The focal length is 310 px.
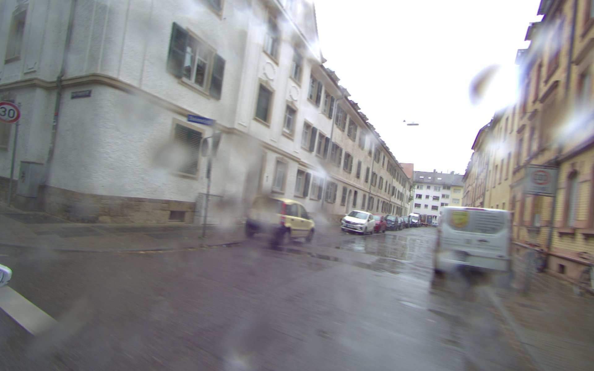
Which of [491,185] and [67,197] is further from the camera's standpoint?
[491,185]

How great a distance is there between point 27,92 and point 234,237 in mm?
7794

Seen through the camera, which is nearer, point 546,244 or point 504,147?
point 546,244

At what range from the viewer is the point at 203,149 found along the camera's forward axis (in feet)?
31.9

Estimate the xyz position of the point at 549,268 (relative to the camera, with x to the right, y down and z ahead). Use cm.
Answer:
(938, 267, 1140)

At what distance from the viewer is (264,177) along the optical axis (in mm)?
14937

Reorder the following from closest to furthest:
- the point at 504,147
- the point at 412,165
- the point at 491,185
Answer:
the point at 504,147 → the point at 491,185 → the point at 412,165

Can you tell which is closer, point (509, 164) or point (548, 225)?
point (548, 225)

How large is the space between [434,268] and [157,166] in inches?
354

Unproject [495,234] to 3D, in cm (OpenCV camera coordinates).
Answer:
(504, 99, 780)

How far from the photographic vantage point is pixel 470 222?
26.5ft

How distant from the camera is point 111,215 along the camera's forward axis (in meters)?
8.47

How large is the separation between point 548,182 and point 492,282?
8.92 ft

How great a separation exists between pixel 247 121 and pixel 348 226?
33.2ft

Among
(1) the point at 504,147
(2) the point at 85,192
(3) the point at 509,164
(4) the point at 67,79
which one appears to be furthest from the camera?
(1) the point at 504,147

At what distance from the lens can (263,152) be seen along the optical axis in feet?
48.0

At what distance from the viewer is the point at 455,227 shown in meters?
8.27

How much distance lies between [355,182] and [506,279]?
22.9 m

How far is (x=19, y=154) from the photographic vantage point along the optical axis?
9443 mm

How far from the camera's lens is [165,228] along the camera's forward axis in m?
9.11

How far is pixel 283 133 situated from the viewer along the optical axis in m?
15.9

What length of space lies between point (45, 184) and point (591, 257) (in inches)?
625

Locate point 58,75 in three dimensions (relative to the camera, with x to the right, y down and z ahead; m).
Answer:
(-7.00, -3.31, 8.91)
